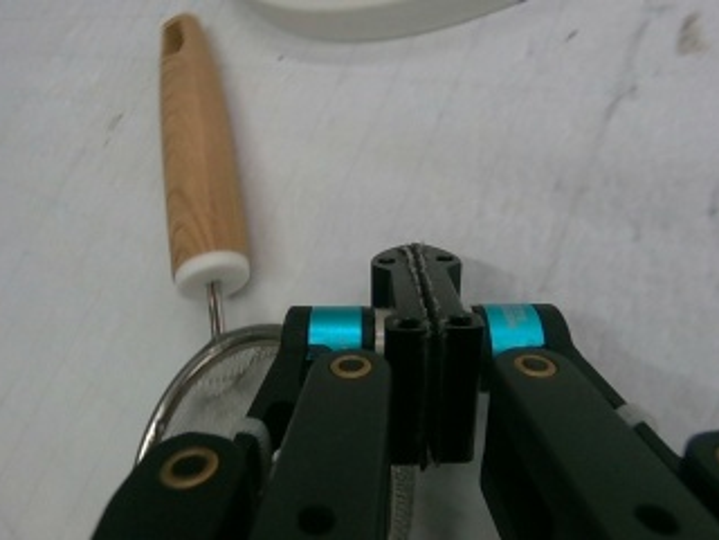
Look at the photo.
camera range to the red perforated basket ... not in view
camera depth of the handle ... 14 cm
